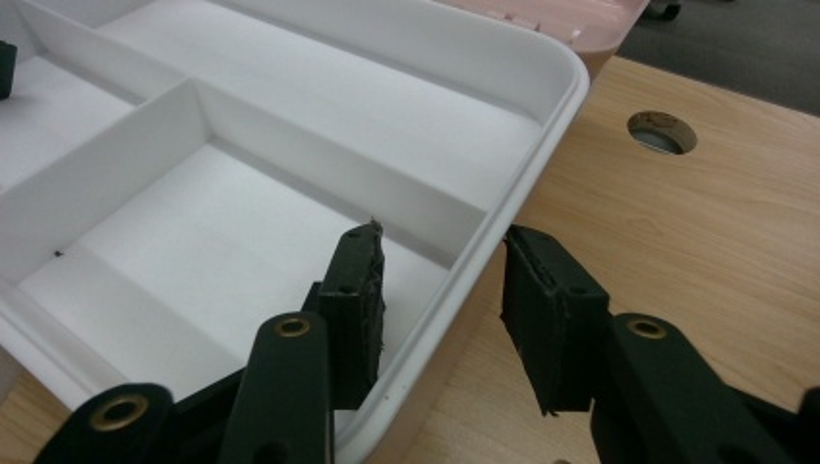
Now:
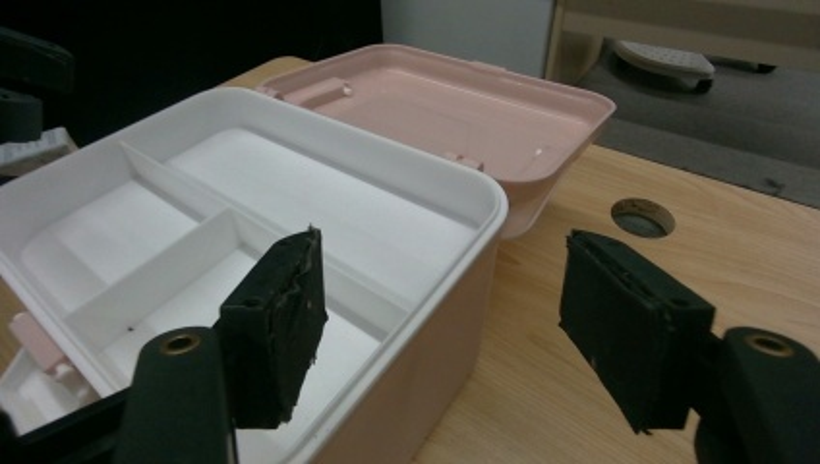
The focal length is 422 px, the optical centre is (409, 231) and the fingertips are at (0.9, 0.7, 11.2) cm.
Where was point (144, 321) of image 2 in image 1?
[78, 243]
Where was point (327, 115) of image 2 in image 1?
out of view
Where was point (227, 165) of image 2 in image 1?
[180, 37]
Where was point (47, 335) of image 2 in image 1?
out of view
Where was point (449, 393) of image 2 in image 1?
[470, 330]
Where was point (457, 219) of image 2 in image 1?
[502, 105]
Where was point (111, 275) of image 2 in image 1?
[8, 176]
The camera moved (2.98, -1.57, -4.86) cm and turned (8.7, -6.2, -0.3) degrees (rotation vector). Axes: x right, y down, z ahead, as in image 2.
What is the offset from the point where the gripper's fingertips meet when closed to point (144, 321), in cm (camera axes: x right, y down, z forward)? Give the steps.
In image 1: (78, 243)
Lens distortion: small, but the shift is too small to rely on once the turn is undone
Depth by eye ≈ 17.5 cm
Right of the camera = (x - centre x) · depth / focal length = (144 - 409) · 17.5 / 422 = -11.0 cm
Down from the camera = (y - centre y) · depth / focal length = (321 - 231) · 17.5 / 422 = 3.7 cm
From the fingertips = (right, down, depth) - fingertips = (-11.0, 3.7, 17.5) - (0.9, 0.7, 11.2) = (-11.9, 3.0, 6.3) cm
Would the fingertips close on that exact spot? no
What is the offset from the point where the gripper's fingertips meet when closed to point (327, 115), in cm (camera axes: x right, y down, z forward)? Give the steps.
In image 1: out of view, so can't triangulate
Depth by eye ≈ 32.1 cm
Right of the camera = (x - centre x) · depth / focal length = (327 - 409) · 32.1 / 422 = -6.2 cm
Down from the camera = (y - centre y) · depth / focal length = (115 - 231) · 32.1 / 422 = -8.8 cm
From the fingertips = (right, down, depth) - fingertips = (-6.2, -8.8, 32.1) - (0.9, 0.7, 11.2) = (-7.1, -9.5, 20.9) cm
Would the fingertips close on that exact spot? no
